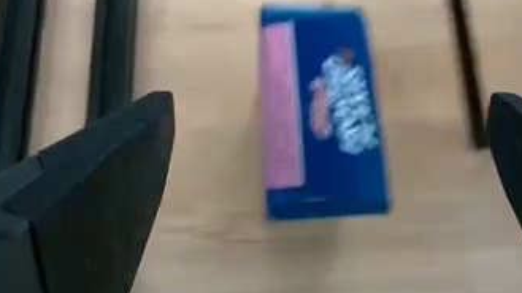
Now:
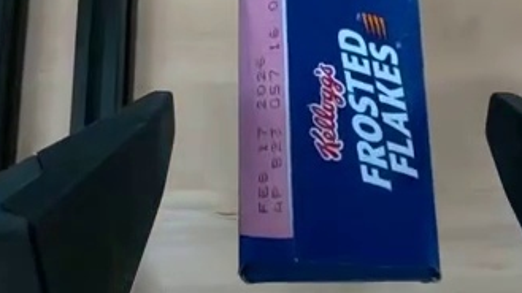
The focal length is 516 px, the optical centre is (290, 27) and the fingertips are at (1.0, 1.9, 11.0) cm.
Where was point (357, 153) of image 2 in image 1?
[337, 133]
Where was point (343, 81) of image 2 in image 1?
[330, 88]
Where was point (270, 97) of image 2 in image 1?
[284, 100]
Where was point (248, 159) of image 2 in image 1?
[269, 139]
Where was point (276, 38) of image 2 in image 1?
[289, 68]
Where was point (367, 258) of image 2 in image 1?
[348, 198]
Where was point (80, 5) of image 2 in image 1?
[92, 60]
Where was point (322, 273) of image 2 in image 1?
[318, 209]
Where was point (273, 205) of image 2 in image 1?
[288, 165]
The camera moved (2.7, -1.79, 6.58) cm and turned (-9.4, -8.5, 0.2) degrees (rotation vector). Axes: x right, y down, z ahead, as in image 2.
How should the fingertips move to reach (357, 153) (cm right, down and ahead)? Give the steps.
In image 1: (337, 133)
Lens distortion: small
Without the rotation = (337, 133) rotated by (9.4, 8.5, -0.2) degrees = (414, 48)
Shift in y = 48 - 153 = -105 px
Pixels from centre = 48 - 27 = 21 px
Depth = (focal length × move down - pixels from centre × move ahead) / shift = (516 × (-1.79) - 21 × 6.58) / (-105) = (-923.64 - 138.18) / (-105) = -1061.82 / (-105) = 10.1 cm
Right of the camera = (x - centre x) × depth / focal length = (357 - 290) × 10.1 / 516 = 1.3 cm
Down from the camera = (y - centre y) × depth / focal length = (153 - 27) × 10.1 / 516 = 2.5 cm
From the fingertips = (right, down, depth) - fingertips = (1.3, 2.5, 10.1) - (1.0, 1.9, 11.0) = (0.3, 0.6, -0.9) cm
Between the fingers? yes
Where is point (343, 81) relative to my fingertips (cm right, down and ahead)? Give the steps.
In image 1: (330, 88)
Lens distortion: small
Without the rotation = (330, 88) rotated by (9.4, 8.5, -0.2) degrees = (408, 3)
Shift in y = 3 - 81 = -78 px
Pixels from centre = 3 - 27 = -24 px
Depth = (focal length × move down - pixels from centre × move ahead) / shift = (516 × (-1.79) - (-24) × 6.58) / (-78) = (-923.64 - (-157.92)) / (-78) = -765.72 / (-78) = 9.8 cm
Right of the camera = (x - centre x) × depth / focal length = (343 - 290) × 9.8 / 516 = 1.0 cm
Down from the camera = (y - centre y) × depth / focal length = (81 - 27) × 9.8 / 516 = 1.0 cm
From the fingertips = (right, down, depth) - fingertips = (1.0, 1.0, 9.8) - (1.0, 1.9, 11.0) = (0.0, -0.9, -1.2) cm
Between the fingers? maybe
